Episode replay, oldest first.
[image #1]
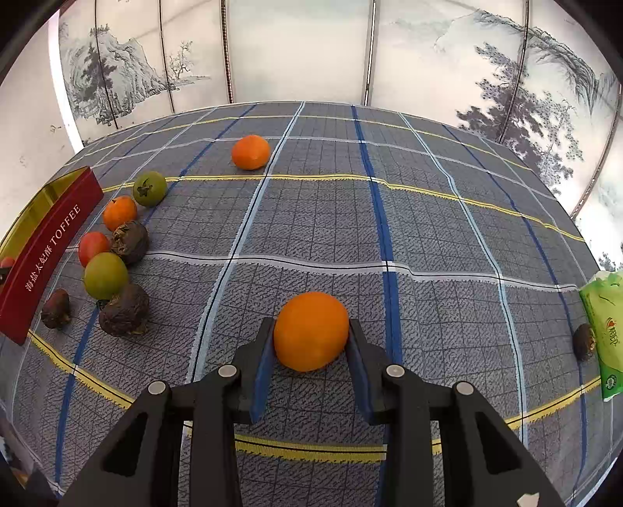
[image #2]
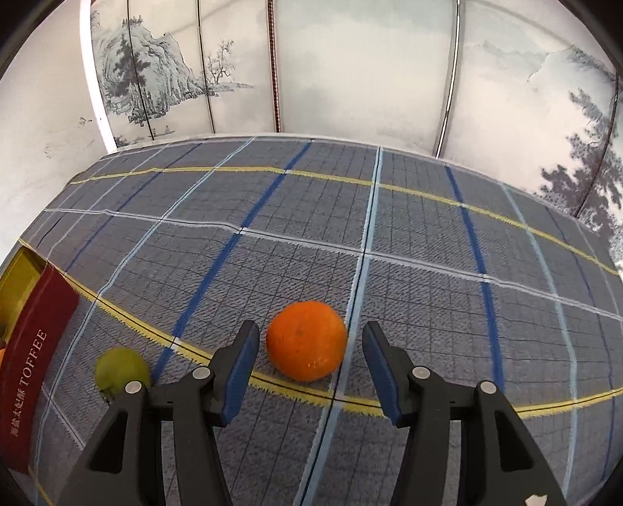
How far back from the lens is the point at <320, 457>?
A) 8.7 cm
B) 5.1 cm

A

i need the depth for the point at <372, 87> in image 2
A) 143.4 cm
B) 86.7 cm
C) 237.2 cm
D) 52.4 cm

D

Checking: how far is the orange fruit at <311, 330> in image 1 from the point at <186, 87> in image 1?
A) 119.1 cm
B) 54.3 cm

A

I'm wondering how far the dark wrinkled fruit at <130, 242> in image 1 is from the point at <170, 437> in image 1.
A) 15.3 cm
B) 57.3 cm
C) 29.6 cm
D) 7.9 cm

A

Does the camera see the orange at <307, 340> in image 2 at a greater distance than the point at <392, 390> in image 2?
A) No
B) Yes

B

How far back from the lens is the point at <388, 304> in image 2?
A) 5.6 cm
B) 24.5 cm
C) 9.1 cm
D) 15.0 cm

D

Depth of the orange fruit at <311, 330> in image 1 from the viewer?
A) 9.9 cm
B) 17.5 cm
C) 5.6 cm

A

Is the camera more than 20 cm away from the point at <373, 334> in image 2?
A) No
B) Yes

A

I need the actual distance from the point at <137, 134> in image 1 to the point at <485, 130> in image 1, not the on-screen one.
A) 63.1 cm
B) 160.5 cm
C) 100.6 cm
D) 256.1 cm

C

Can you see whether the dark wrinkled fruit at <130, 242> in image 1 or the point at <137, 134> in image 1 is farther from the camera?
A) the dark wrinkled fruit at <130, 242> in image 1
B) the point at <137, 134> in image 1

B

